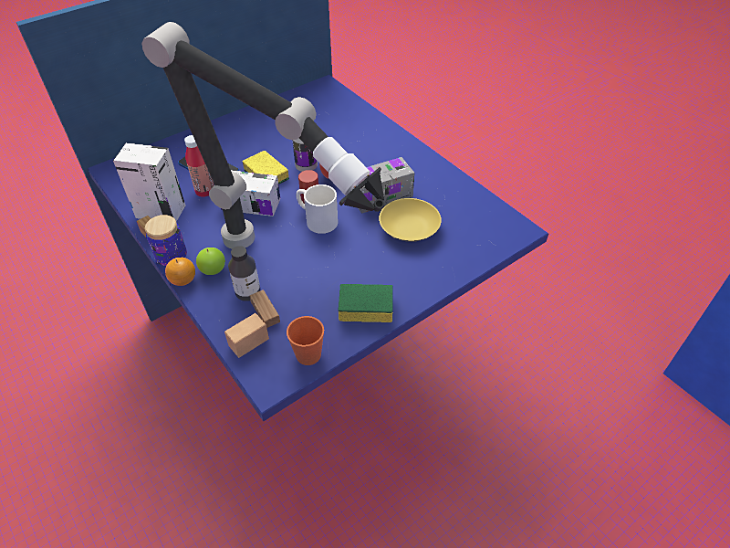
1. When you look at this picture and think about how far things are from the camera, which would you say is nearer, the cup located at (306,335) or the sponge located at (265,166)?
cup
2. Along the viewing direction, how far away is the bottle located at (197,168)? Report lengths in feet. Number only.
4.6
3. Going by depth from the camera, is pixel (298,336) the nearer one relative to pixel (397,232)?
yes
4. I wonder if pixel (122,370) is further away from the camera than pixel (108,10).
yes
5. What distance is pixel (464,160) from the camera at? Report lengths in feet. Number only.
8.5
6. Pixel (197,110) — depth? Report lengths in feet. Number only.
3.6
